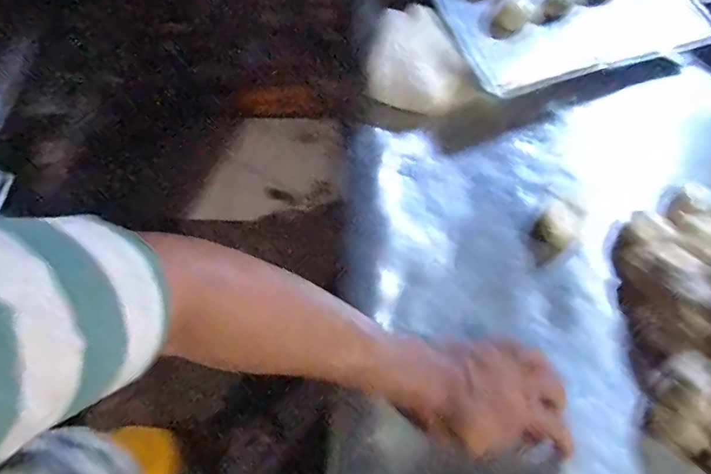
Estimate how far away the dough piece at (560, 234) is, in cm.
52.9
